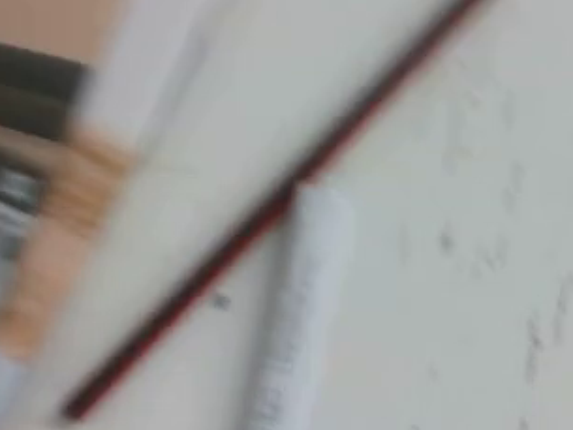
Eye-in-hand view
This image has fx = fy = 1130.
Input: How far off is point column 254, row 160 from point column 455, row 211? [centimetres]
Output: 5.8 centimetres
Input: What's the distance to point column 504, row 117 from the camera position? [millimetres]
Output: 311 millimetres
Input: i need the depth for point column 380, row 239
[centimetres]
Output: 31.0 centimetres
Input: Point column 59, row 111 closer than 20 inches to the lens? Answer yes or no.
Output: yes
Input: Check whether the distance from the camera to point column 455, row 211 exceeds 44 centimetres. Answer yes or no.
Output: no
